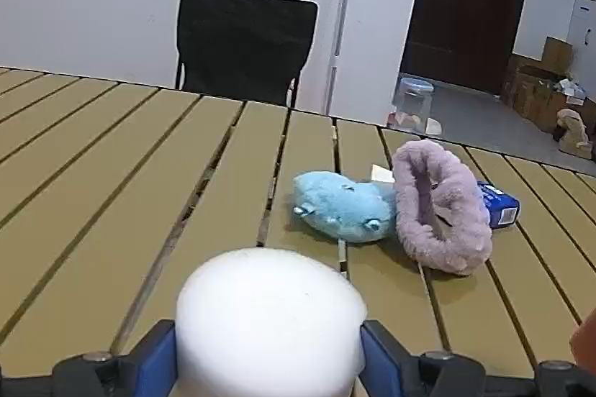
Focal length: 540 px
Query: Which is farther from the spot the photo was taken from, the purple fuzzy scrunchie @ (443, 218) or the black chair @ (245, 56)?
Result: black chair
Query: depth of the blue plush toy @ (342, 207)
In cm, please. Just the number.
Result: 37.9
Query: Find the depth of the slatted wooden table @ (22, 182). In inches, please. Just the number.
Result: 15.9
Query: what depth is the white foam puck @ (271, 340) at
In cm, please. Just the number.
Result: 13.1
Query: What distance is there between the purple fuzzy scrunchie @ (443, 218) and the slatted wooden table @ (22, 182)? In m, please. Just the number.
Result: 0.326
